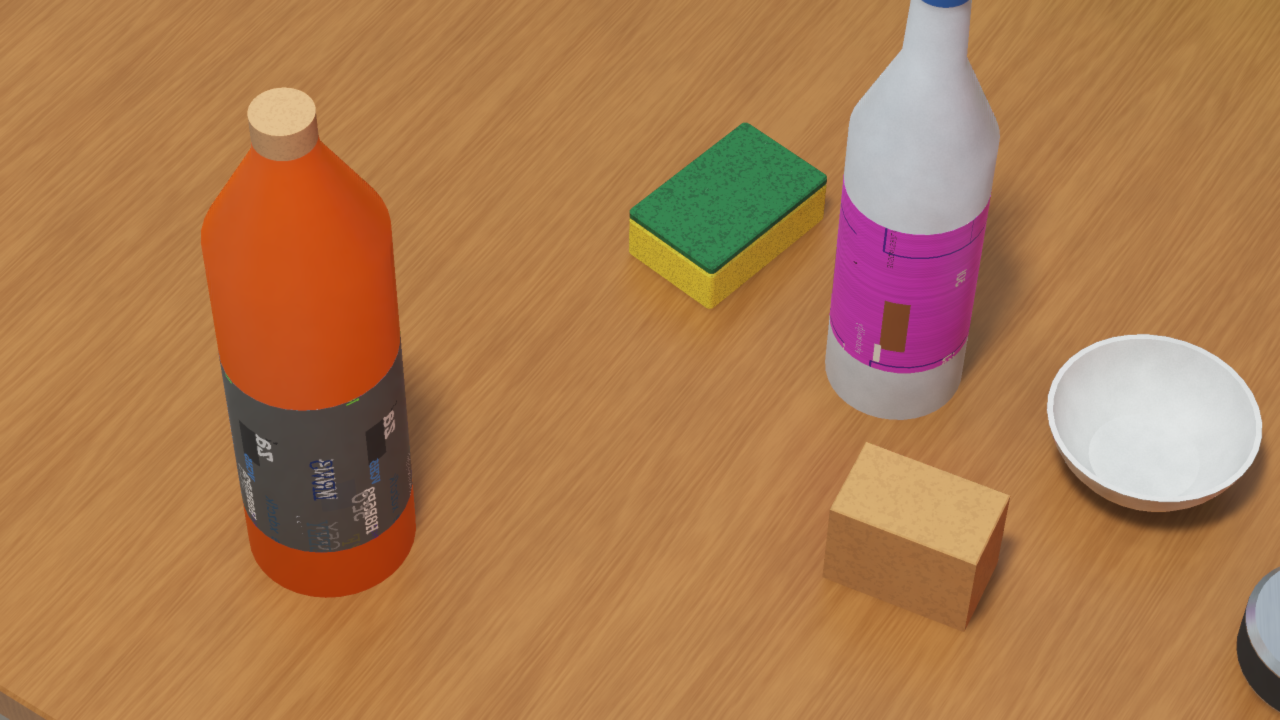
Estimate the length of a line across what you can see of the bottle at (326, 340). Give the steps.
Physical size ≈ 8.6 cm
Edge pixels: (218, 350), (400, 334)
Size in the image = √((400 − 218)² + (350 − 334)²) = 183 px
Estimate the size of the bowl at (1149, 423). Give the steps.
Physical size ≈ 11.1 cm
Edge pixels: (1049, 423), (1261, 423)
Size in the image = 1261 − 1049 = 212 px
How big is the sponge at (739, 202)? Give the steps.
Physical size ≈ 10.7 cm
Edge pixels: (655, 271), (797, 156)
Size in the image = √((797 − 655)² + (271 − 156)²) = 183 px
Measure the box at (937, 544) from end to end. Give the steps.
Physical size ≈ 9.1 cm
Edge pixels: (833, 504), (994, 566)
Size in the image = √((994 − 833)² + (566 − 504)²) = 173 px
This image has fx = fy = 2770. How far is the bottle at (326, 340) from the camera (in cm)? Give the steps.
Distance = focal length × physical size ÷ size in the image = 2770 × 8.6 ÷ 183 = 130.2 cm
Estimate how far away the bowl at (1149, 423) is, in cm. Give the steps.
Distance = focal length × physical size ÷ size in the image = 2770 × 11.1 ÷ 212 = 145.0 cm
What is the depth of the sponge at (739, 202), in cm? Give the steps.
Distance = focal length × physical size ÷ size in the image = 2770 × 10.7 ÷ 183 = 162.0 cm
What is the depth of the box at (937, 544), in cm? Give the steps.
Distance = focal length × physical size ÷ size in the image = 2770 × 9.1 ÷ 173 = 145.7 cm
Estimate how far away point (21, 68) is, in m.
1.678
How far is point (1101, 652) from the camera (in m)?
1.417
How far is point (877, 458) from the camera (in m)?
1.419
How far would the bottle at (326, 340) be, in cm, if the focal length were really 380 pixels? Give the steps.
Distance = focal length × physical size ÷ size in the image = 380 × 8.6 ÷ 183 = 17.9 cm
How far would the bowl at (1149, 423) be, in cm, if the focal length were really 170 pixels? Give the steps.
Distance = focal length × physical size ÷ size in the image = 170 × 11.1 ÷ 212 = 8.9 cm
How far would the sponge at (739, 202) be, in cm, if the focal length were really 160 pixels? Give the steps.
Distance = focal length × physical size ÷ size in the image = 160 × 10.7 ÷ 183 = 9.4 cm
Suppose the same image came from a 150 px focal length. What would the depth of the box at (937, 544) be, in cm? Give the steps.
Distance = focal length × physical size ÷ size in the image = 150 × 9.1 ÷ 173 = 7.9 cm
